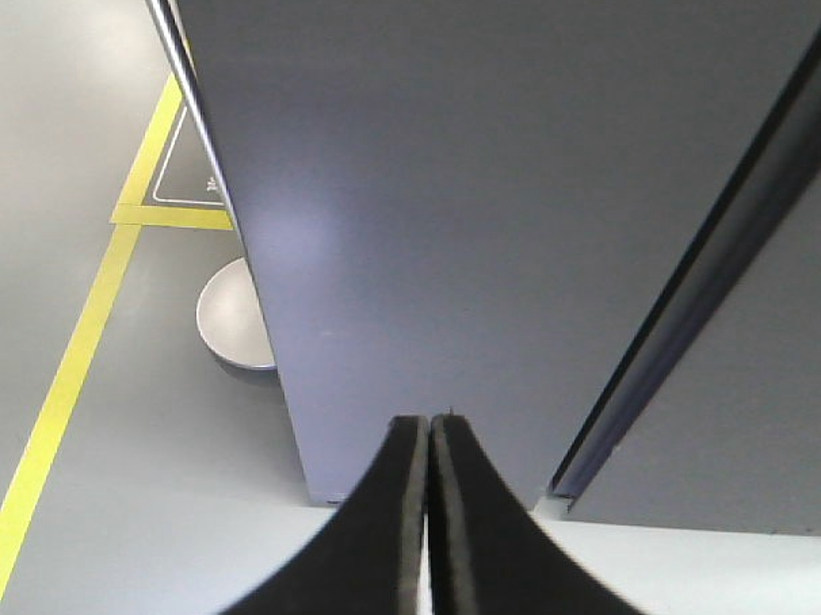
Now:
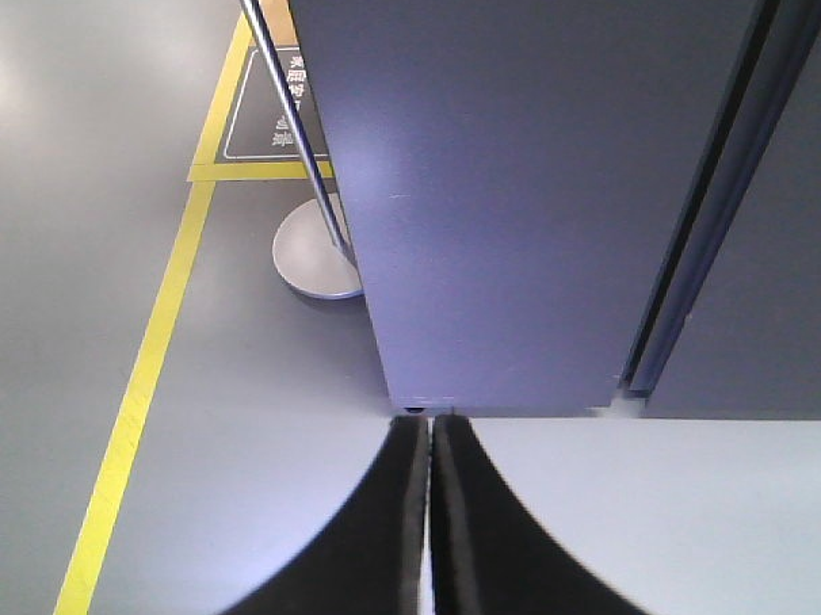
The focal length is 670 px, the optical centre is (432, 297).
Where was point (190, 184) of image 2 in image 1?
[113, 226]
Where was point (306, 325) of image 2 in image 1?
[227, 396]
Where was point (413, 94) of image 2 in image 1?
[355, 248]
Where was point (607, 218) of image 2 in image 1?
[543, 363]
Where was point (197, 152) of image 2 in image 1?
[123, 190]
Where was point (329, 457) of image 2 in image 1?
[239, 547]
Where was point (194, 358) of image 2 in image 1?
[100, 425]
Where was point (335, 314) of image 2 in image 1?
[258, 388]
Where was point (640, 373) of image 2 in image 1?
[565, 480]
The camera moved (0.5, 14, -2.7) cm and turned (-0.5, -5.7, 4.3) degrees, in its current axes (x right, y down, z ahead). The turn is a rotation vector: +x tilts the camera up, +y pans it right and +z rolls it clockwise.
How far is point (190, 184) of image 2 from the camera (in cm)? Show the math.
Match in image 1: (113, 226)
Lens distortion: small
With the camera's turn undone = (113, 226) rotated by (0.5, 5.7, -4.3) degrees = (187, 244)
Parallax in y = 244 - 184 = 60 px
Pixels from centre = 244 - 297 = -53 px
Depth = (focal length × move down - pixels from centre × move ahead) / parallax = (670 × 14 - (-53) × (-2.7)) / 60 = (9380 - 143.1) / 60 = 9236.9 / 60 = 153.9 cm
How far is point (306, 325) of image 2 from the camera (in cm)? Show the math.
Match in image 1: (227, 396)
Lens distortion: small
With the camera's turn undone = (227, 396) rotated by (0.5, 5.7, -4.3) degrees = (306, 400)
Parallax in y = 400 - 325 = 75 px
Pixels from centre = 400 - 297 = 103 px
Depth = (focal length × move down - pixels from centre × move ahead) / parallax = (670 × 14 - 103 × (-2.7)) / 75 = (9380 - (-278.1)) / 75 = 9658.1 / 75 = 128.8 cm
